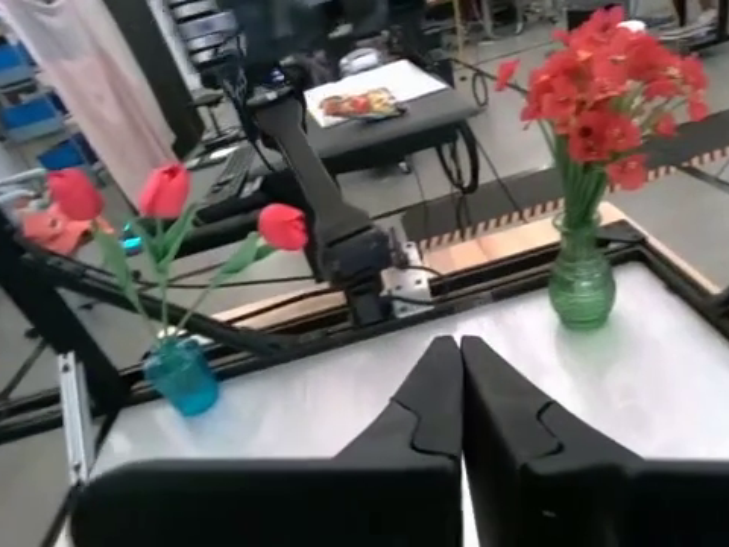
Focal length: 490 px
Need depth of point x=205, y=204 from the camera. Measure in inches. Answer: Roughly 40.0 inches from the viewpoint.
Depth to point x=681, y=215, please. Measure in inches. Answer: 83.4 inches.
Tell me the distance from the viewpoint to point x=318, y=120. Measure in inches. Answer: Looks like 42.7 inches.
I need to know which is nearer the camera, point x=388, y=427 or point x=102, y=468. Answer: It looks like point x=388, y=427 is nearer.
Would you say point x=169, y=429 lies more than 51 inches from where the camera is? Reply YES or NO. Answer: NO
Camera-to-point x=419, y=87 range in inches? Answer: Roughly 44.0 inches.
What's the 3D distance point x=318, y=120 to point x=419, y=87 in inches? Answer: Looks like 9.8 inches.
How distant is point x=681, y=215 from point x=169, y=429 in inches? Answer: About 91.0 inches.
